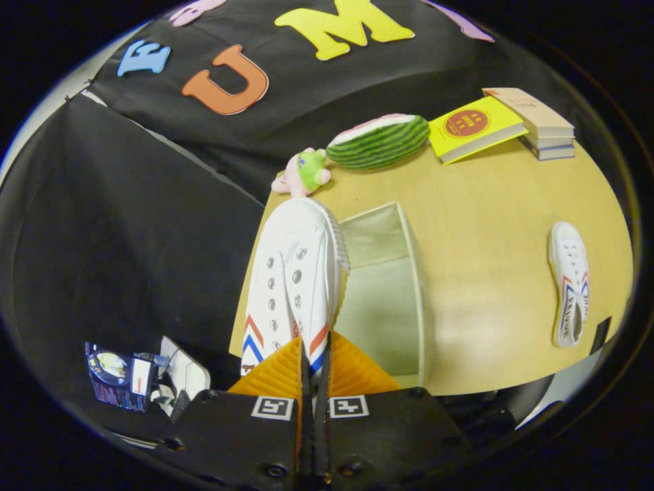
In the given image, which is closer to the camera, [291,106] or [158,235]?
[291,106]

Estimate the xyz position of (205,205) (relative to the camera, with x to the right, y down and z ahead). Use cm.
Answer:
(-53.6, -20.6, 85.3)

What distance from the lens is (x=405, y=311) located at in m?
0.359

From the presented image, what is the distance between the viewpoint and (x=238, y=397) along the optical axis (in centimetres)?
5.8

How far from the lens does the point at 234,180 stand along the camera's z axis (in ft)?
3.048

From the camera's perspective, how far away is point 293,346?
0.116m

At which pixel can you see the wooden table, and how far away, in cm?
(486, 225), 34.0 cm

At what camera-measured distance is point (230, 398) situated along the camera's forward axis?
0.056 meters

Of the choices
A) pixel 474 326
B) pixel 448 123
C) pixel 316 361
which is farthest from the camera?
pixel 448 123

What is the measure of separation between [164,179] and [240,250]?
1.771ft

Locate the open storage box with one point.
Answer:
(411, 273)

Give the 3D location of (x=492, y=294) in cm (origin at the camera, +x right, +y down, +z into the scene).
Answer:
(27.8, 9.1, 27.9)

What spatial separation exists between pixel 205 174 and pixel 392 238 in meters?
0.885

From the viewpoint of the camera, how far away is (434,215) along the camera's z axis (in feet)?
1.382

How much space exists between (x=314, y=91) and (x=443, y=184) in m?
0.519

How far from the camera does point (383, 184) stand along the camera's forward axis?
54.4cm

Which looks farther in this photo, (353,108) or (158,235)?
(158,235)

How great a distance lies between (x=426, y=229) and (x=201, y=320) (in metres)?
1.000

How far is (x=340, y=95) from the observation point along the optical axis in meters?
0.544
